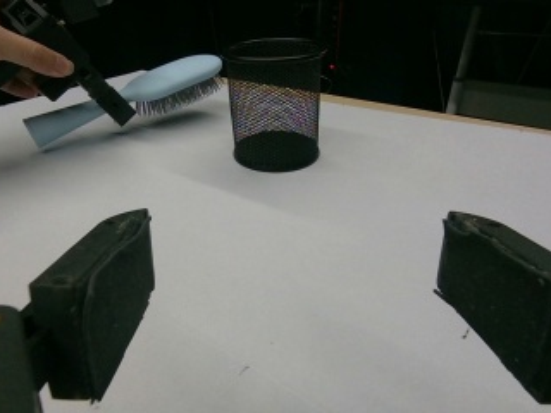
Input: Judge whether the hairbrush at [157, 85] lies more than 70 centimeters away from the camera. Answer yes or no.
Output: No
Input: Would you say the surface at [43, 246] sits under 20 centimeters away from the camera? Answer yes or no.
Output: No
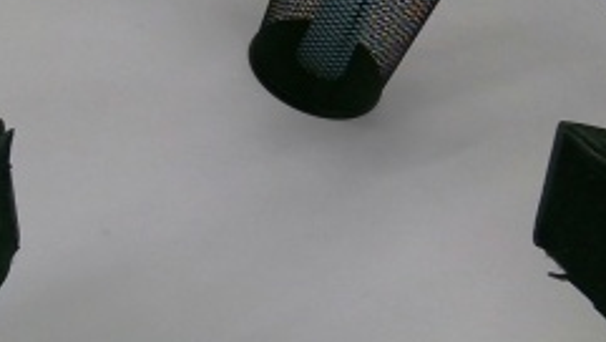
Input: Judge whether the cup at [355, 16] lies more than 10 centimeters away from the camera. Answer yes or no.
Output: Yes
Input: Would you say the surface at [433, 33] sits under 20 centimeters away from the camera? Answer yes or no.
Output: No
